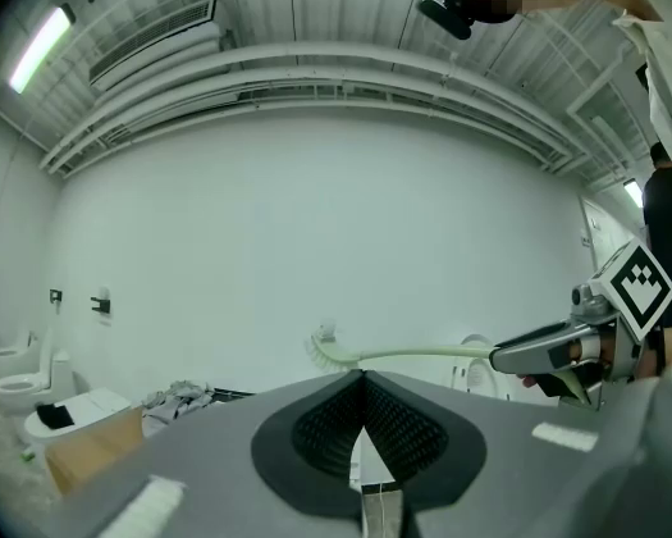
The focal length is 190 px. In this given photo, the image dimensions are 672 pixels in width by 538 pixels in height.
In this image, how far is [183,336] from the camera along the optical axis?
2.913 ft

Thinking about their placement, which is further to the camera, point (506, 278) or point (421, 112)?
point (421, 112)

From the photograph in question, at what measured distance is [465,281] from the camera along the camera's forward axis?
36.99 inches

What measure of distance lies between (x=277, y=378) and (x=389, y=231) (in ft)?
3.096

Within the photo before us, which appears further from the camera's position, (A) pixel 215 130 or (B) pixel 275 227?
(A) pixel 215 130

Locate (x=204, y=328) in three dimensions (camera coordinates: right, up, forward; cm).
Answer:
(-69.4, -29.9, 89.9)

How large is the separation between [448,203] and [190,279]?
1.558 m

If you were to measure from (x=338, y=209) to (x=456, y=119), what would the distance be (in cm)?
115.1

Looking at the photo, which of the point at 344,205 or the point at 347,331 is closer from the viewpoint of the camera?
the point at 347,331

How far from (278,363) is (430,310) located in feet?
2.659

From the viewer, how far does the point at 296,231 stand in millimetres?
1000

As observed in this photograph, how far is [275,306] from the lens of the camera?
0.922 metres

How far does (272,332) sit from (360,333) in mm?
428

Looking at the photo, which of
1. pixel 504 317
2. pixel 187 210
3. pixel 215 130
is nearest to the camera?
pixel 504 317

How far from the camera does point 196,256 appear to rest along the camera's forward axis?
38.59 inches

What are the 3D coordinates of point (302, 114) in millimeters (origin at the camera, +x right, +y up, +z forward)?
(-263, 1105, 1198)

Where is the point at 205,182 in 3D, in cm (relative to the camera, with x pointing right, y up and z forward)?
(-83.5, 55.0, 108.3)

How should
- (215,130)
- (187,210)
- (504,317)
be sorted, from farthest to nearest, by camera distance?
(215,130) > (187,210) > (504,317)

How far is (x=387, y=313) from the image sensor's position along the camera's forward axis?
0.910m

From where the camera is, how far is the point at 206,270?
963 millimetres

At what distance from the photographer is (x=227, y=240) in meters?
0.996

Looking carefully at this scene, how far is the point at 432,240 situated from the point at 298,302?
2.571 ft

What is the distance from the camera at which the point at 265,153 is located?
1.120m
